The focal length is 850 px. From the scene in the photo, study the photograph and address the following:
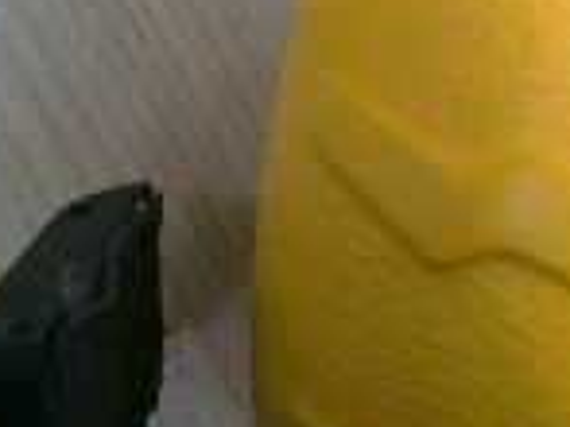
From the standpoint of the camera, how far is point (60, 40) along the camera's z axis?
0.356 feet

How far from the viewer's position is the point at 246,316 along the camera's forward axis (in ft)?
0.367

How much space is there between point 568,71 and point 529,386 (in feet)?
0.082

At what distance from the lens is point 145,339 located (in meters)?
0.086

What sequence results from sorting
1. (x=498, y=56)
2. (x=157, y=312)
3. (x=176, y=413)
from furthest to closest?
(x=176, y=413) > (x=157, y=312) > (x=498, y=56)

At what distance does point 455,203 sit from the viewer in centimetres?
6.5

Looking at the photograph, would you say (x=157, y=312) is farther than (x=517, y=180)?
Yes

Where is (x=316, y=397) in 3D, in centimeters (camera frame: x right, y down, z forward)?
(0.3, 1.6, 7.2)

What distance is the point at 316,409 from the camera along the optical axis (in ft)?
0.238

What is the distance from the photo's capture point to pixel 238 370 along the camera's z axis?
0.113 metres

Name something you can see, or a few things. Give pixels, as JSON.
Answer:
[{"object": "ring", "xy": [502, 234]}]

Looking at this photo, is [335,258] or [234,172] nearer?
[335,258]

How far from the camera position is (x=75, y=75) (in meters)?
0.109

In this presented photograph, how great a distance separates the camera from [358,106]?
6.8cm

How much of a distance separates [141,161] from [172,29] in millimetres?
17

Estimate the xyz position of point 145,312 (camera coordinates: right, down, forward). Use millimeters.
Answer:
(-14, 10, 86)

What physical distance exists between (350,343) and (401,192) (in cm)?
1.3
